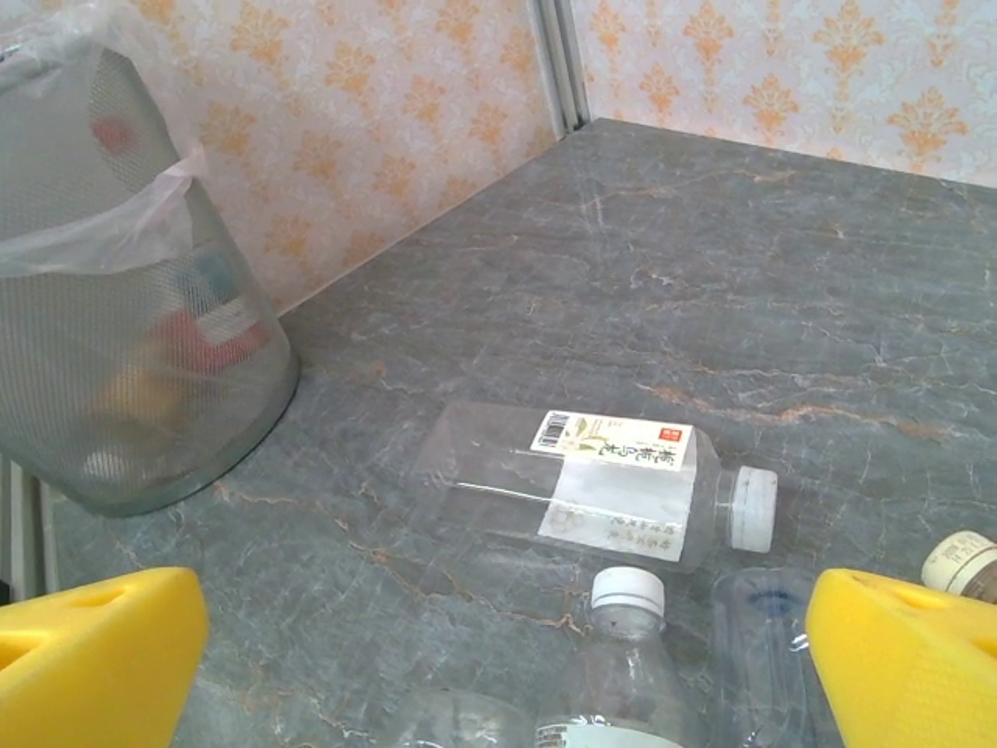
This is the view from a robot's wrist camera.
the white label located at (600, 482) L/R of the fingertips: Right
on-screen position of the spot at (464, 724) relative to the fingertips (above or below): Below
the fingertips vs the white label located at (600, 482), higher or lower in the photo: Lower
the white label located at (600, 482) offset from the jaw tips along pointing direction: 190 mm
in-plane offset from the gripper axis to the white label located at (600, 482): 49 mm right, 118 mm down
